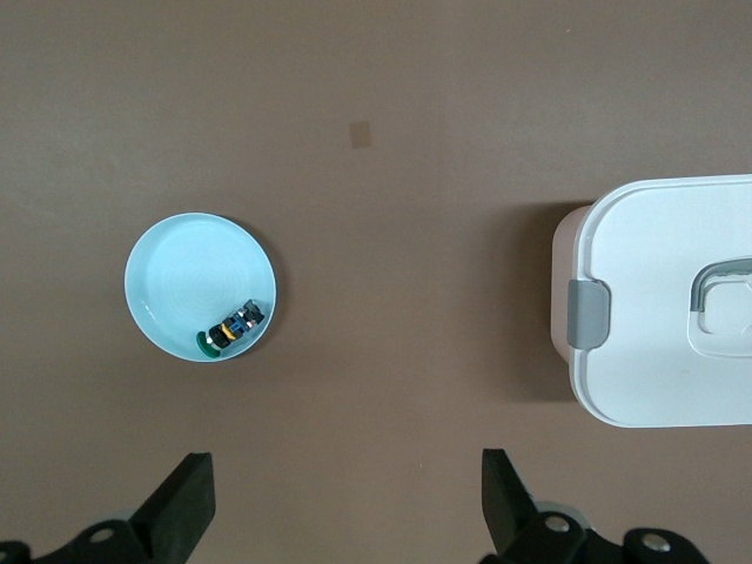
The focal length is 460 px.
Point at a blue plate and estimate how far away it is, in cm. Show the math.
Pixel: (196, 264)
Edge pixels: (125, 287), (275, 287)
Size in the image = 275 - 125 = 150 px
Real size ≈ 18.6 cm
Depth = focal length * real size / size in the image = 460 * 18.6 / 150 = 57.0 cm
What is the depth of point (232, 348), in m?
0.57
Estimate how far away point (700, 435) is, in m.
0.60
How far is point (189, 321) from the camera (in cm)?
57.9
